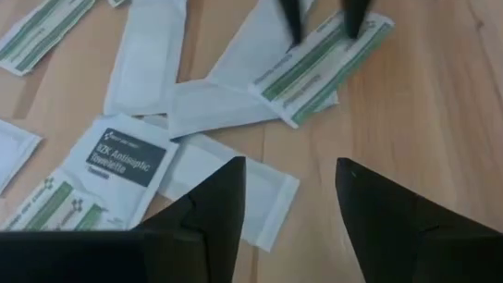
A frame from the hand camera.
With y growing downward, would a filter keeping objects whose y is smaller than the y of the strip keep the white square packet at <144, 73>?
Options: no | yes
no
Which direction, right or left as seen by the camera, moves the white square packet at <144, 73> horizontally farther from the strip?
Options: left | right
right
After the strip and the white square packet at <144, 73> trade places, the strip ends up on which side of where it started in the image, left or right?
Options: left | right
right
